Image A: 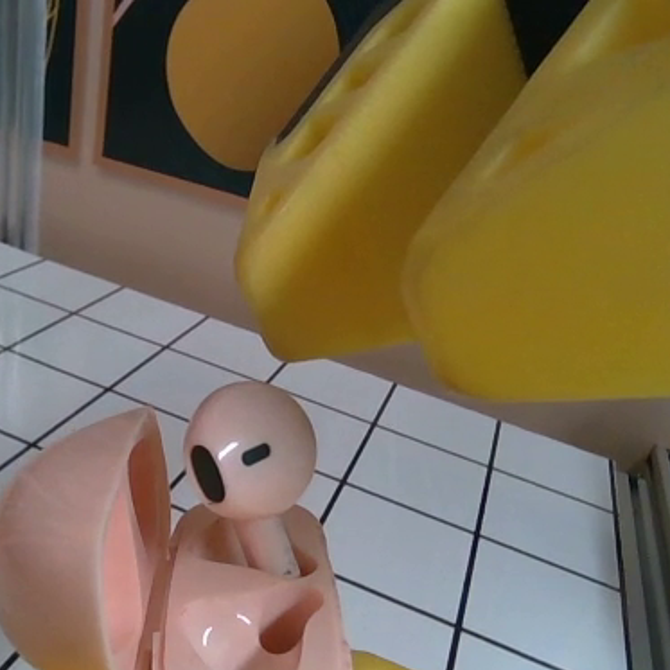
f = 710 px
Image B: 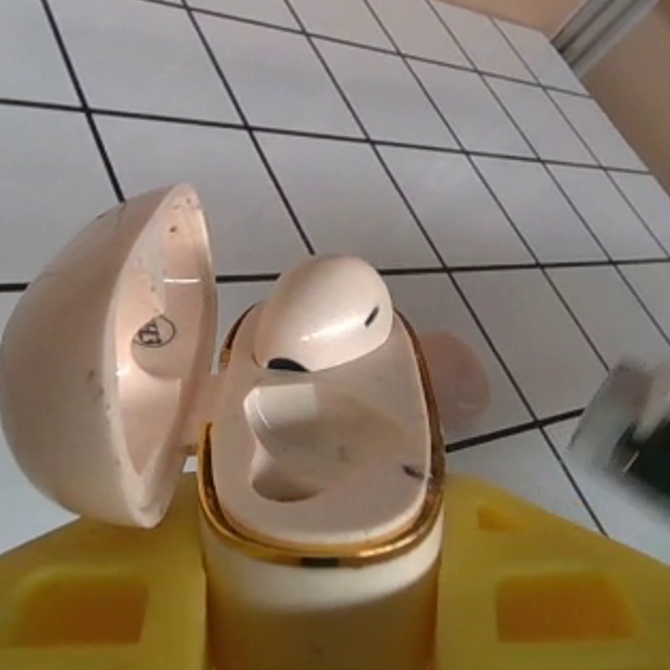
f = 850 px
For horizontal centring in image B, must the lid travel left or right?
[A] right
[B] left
A
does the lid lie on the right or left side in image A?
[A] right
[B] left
B
